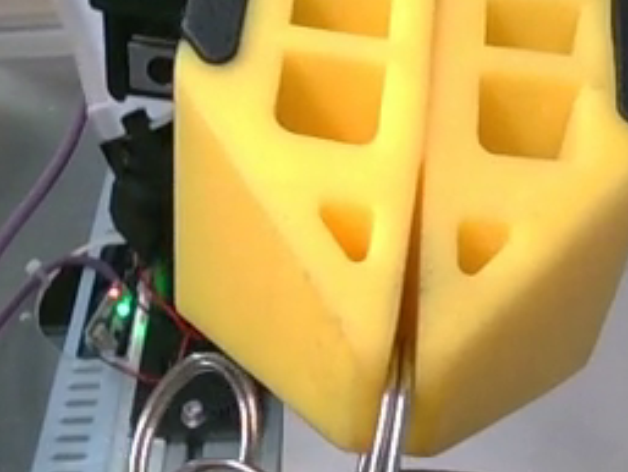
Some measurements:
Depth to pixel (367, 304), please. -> 8.1 cm
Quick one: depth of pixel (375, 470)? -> 8.4 cm
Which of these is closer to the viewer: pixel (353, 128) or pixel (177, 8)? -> pixel (353, 128)
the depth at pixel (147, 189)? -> 45.6 cm
